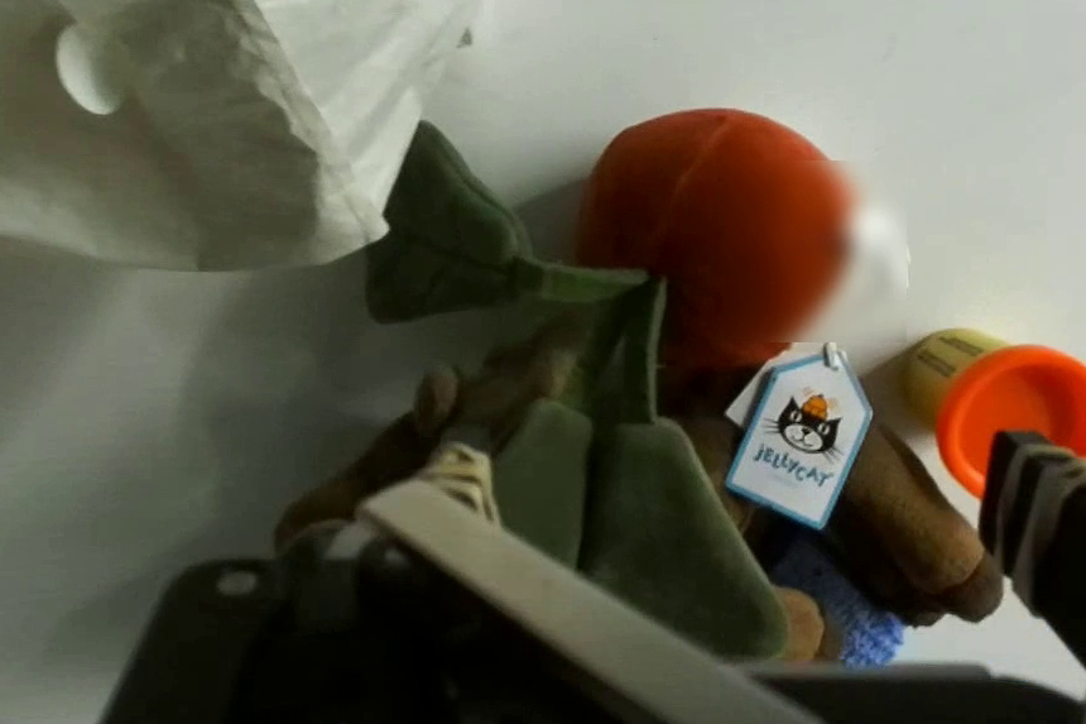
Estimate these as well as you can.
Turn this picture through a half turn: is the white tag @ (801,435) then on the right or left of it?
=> left
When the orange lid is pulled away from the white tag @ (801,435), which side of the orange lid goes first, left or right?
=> right
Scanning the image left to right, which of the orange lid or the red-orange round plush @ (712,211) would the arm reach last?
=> the orange lid
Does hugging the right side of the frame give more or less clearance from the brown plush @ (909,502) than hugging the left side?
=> less
